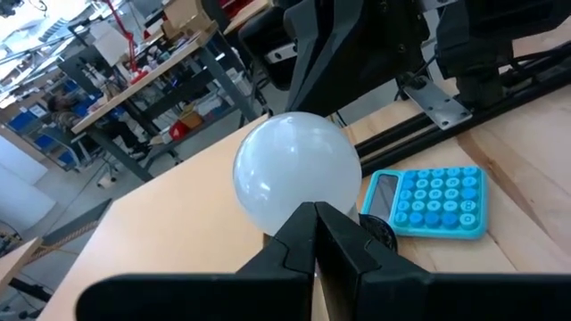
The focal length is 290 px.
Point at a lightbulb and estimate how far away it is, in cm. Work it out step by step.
Pixel: (296, 161)
Endpoints: (235, 186), (355, 152)
Size in pixels = √((355 - 235)² + (186 - 152)²) = 125 px
True size ≈ 5.7 cm
Distance from the camera = focal length · true size / size in pixels = 290 · 5.7 / 125 = 13.2 cm
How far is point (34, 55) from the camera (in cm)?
447.5
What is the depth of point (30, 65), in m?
4.53
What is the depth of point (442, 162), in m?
0.44
